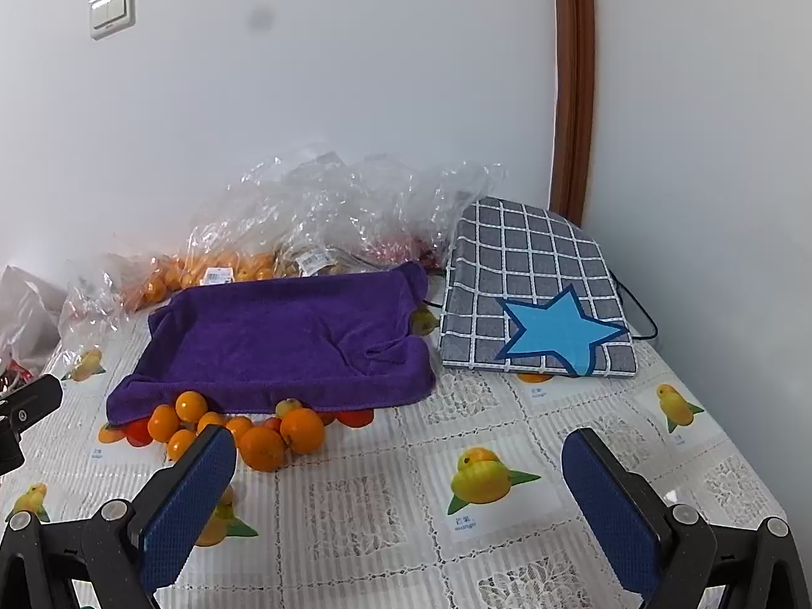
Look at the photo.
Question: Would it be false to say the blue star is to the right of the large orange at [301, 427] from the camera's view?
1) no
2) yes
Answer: 1) no

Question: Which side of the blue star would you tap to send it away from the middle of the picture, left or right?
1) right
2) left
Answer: 2) left

